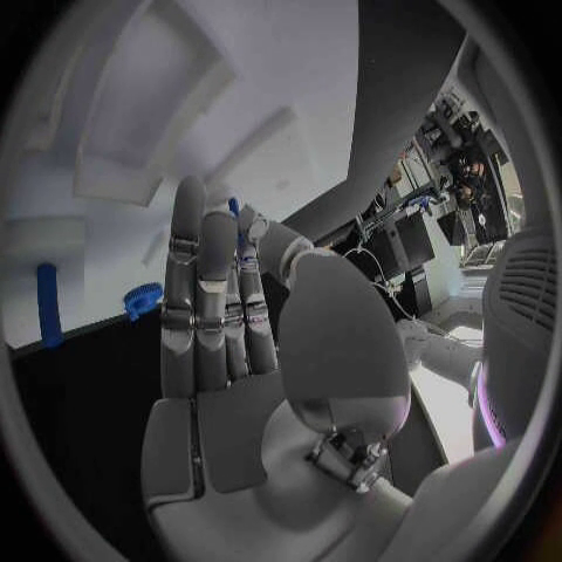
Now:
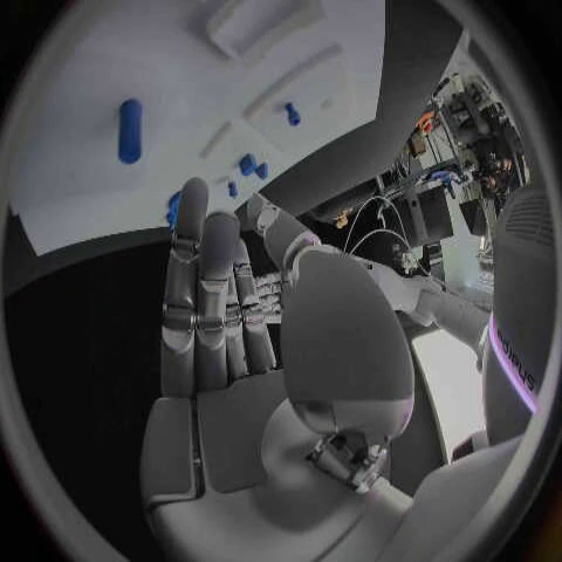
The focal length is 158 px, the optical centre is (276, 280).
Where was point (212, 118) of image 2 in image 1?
[140, 239]
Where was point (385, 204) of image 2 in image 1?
[365, 238]
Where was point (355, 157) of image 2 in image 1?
[327, 214]
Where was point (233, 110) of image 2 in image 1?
[161, 226]
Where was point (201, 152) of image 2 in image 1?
[143, 264]
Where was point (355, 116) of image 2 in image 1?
[321, 184]
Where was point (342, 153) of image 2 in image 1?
[312, 216]
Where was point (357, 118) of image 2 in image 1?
[324, 185]
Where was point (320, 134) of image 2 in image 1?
[280, 211]
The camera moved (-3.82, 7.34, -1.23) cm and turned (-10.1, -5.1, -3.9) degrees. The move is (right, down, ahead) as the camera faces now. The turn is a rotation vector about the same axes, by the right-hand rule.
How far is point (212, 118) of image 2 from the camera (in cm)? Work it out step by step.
In image 1: (140, 239)
Lens distortion: too large to triangulate
Depth ≈ 11.5 cm
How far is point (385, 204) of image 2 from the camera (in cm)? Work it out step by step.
In image 1: (365, 238)
Lens distortion: too large to triangulate
Depth ≈ 93.0 cm
